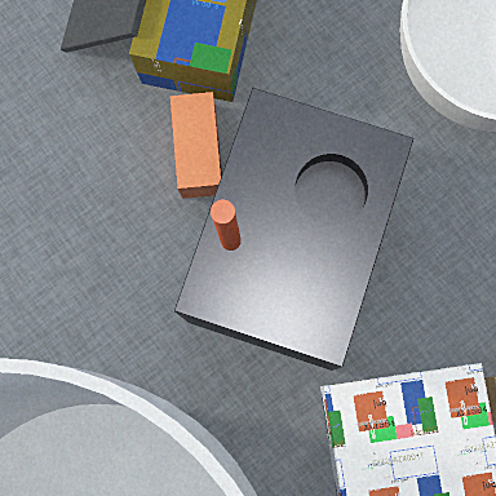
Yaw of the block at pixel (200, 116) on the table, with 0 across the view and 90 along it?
85 deg
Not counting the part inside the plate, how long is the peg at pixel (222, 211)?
3 inches
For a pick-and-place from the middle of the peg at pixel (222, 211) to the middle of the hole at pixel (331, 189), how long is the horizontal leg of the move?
2 inches
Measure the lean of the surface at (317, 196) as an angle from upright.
90 deg
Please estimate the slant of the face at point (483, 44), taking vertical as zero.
90 deg
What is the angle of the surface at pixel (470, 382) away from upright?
90 deg
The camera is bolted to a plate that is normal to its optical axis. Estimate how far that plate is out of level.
10 deg
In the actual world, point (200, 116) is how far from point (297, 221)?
4 inches
